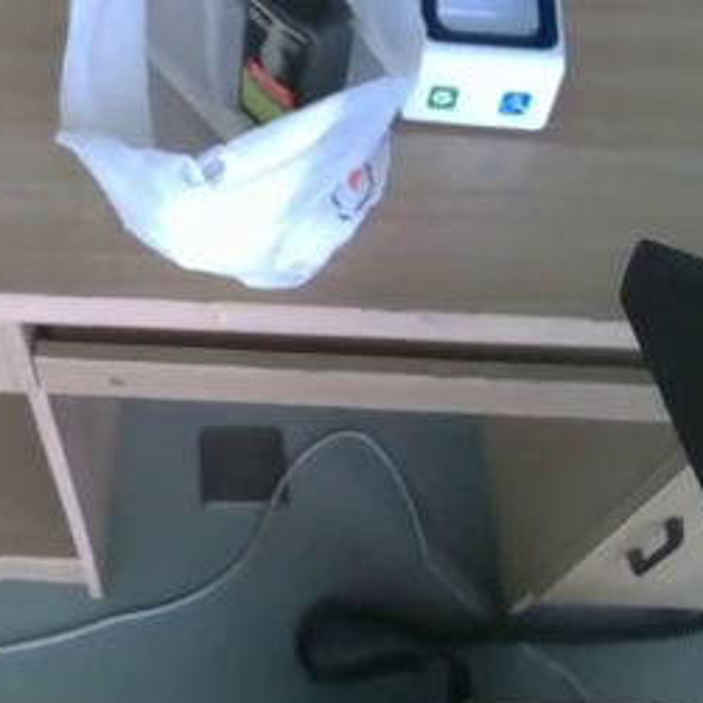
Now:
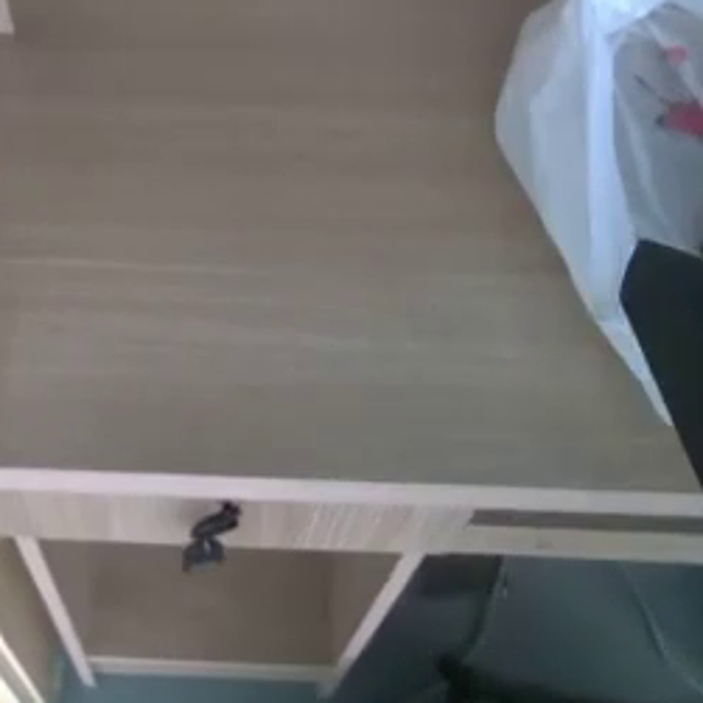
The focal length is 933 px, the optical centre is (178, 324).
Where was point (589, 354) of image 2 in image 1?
hidden
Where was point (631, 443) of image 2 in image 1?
[116, 257]
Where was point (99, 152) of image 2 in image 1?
out of view
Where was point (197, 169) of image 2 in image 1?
out of view
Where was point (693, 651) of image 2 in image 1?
[454, 557]
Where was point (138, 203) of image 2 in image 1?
out of view
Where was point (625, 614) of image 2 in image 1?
[394, 524]
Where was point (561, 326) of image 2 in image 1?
hidden
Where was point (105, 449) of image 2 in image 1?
out of view
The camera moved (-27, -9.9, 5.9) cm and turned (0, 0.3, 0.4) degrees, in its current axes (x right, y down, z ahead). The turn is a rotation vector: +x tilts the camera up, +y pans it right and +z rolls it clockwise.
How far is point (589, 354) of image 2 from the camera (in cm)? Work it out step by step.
In image 1: hidden, so can't triangulate
Depth by eye ≈ 50.3 cm
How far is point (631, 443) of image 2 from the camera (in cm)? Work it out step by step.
In image 1: (116, 257)
Lens distortion: small
Corrected for the turn = (116, 257) rotated by (0, -0.3, -0.4) degrees = (111, 257)
Parallax in x = 111 - 631 = -520 px
Pixels from centre = 111 - 178 = -67 px
Depth = (focal length · move right - pixels from centre · move ahead) / parallax = (933 · (-27) - (-67) · 5.9) / (-520) = (-25191 - (-395.3)) / (-520) = -24795.7 / (-520) = 47.7 cm
